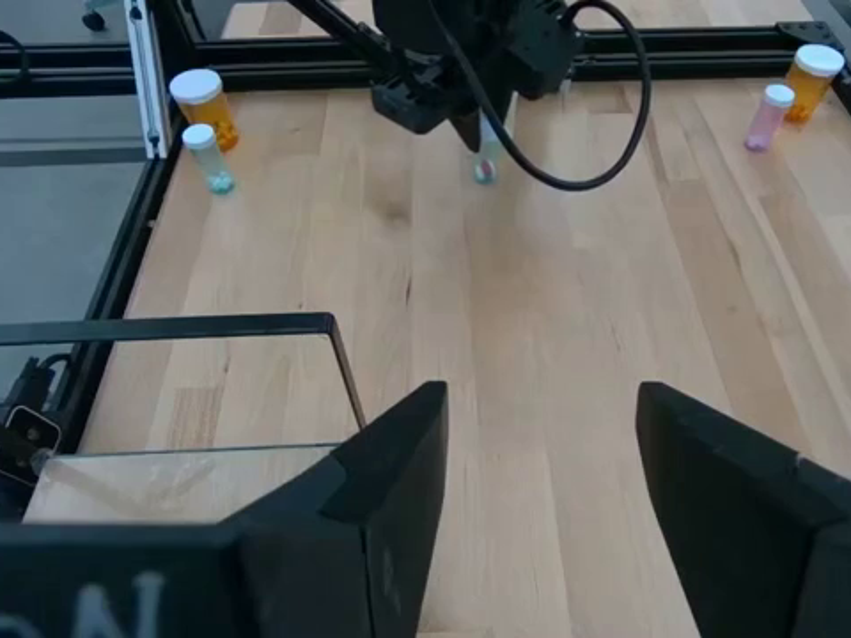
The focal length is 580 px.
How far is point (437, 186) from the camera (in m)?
0.556
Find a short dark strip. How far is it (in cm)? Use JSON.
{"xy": [50, 156], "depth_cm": 167.5}
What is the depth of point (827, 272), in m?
0.502
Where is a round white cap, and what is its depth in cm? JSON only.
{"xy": [818, 59], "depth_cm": 57.1}
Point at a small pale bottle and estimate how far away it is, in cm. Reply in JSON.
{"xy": [199, 140], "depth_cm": 50.1}
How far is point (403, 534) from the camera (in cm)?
7.7
